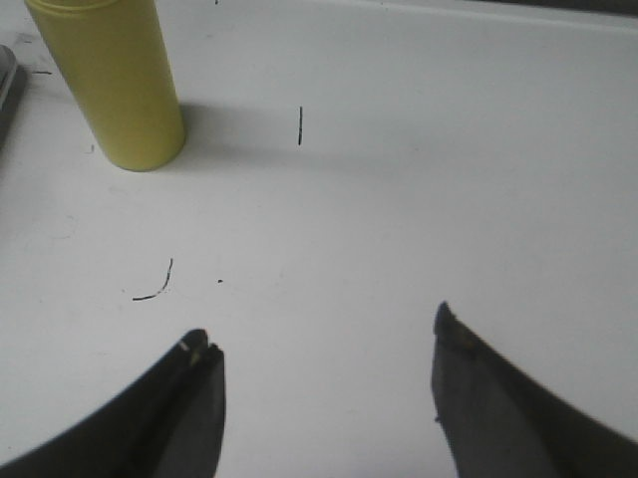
The surface at (461,409) has a depth from the camera of 9.6cm.
The distance between the lens and the surface at (557,442) is 6.7cm.
The estimated depth of the surface at (294,439) from the camera is 29.6cm.
Seen from the camera, the surface at (103,374) lies at a depth of 30.3cm.
The camera is separated from the surface at (192,210) by 35.8cm.
The surface at (501,183) is at a depth of 39.5cm.
The surface at (192,210) and the surface at (294,439) sit about 17.1cm from each other.
From the lens, the surface at (174,124) is about 35.2cm away.
